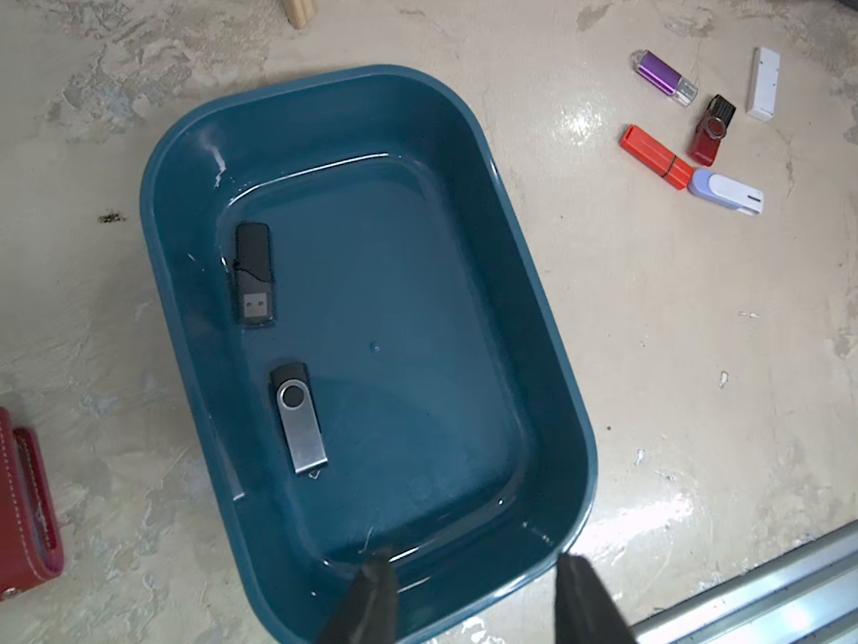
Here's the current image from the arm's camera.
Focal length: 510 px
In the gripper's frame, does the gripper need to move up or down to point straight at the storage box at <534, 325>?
Down

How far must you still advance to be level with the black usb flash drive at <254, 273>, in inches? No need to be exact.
7 inches

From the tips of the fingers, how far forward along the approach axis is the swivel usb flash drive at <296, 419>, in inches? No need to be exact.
6 inches

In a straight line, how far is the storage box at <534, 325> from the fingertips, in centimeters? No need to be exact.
17 centimeters

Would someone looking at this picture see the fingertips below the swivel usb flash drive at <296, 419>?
Yes

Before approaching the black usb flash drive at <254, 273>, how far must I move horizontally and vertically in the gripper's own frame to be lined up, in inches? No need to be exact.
Left 5 inches, then down 1 inch

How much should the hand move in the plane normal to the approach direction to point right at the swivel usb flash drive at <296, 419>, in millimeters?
Left 97 millimeters, then down 86 millimeters

